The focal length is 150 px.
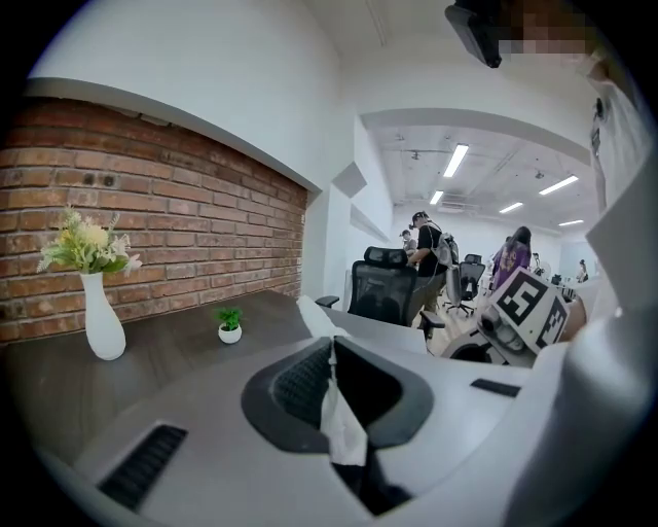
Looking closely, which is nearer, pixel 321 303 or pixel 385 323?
pixel 385 323

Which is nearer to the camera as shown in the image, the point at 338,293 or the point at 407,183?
the point at 338,293

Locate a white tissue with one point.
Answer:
(342, 421)

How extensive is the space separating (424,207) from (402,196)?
879 mm

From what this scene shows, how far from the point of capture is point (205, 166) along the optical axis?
0.451m

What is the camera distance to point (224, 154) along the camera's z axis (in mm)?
507

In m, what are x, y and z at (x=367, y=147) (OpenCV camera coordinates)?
(0.346, -1.029, 1.150)

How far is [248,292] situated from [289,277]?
33.2 centimetres

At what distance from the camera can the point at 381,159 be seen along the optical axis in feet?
9.893

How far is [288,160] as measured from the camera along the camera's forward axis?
687 mm

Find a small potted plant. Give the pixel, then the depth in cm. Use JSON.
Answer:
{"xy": [230, 327], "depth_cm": 34.9}

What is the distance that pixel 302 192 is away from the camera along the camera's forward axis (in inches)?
41.17

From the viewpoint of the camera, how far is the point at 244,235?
688 mm

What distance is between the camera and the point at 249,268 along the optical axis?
739 millimetres

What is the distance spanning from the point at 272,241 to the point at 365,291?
2.525 feet

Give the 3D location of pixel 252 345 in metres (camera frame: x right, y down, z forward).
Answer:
(-0.205, 0.219, 0.368)

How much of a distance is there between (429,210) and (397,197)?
124.2 cm

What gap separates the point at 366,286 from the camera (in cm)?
119.1

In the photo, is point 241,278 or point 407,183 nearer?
point 241,278
